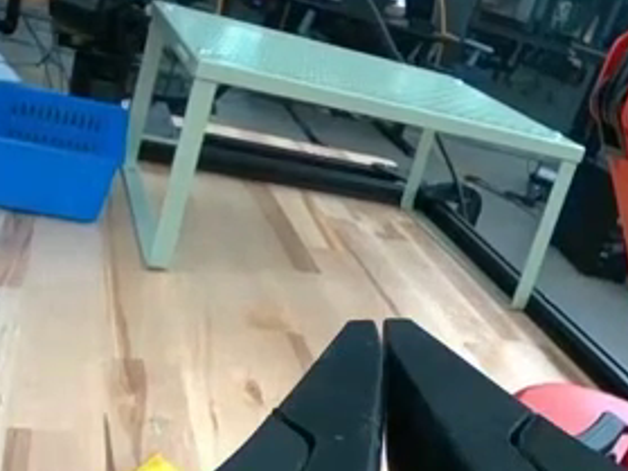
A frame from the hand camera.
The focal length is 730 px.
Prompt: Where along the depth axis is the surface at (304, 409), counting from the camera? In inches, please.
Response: 3.0 inches

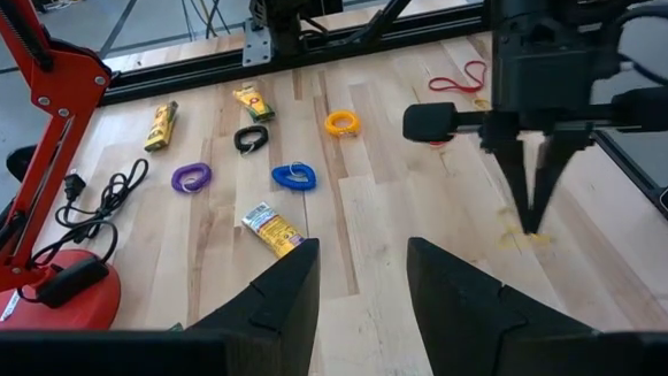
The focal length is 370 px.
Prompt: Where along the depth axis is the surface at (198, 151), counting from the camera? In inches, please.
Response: 21.4 inches

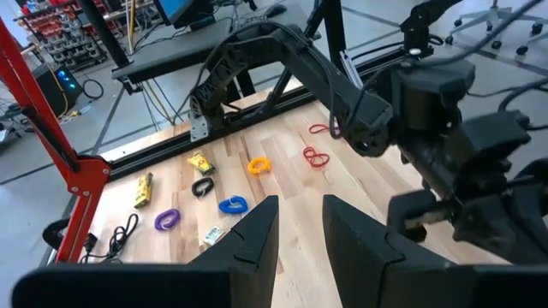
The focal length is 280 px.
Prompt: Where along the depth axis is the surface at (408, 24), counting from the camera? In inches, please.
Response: 29.5 inches

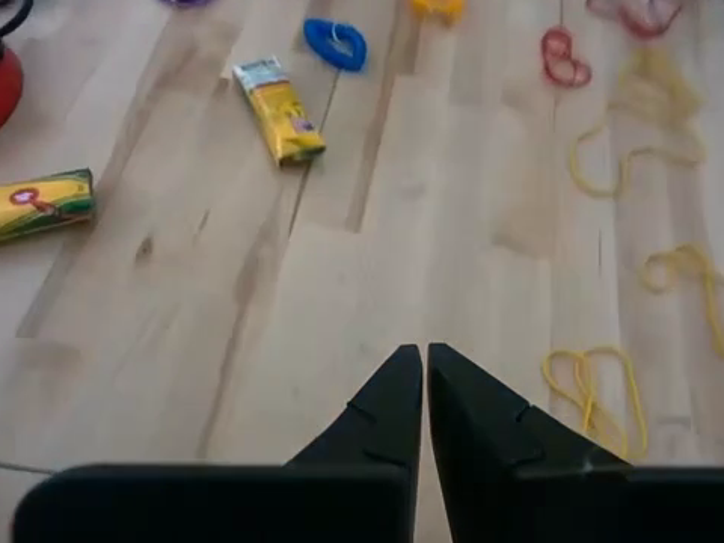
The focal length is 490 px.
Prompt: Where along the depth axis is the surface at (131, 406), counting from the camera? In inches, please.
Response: 10.4 inches

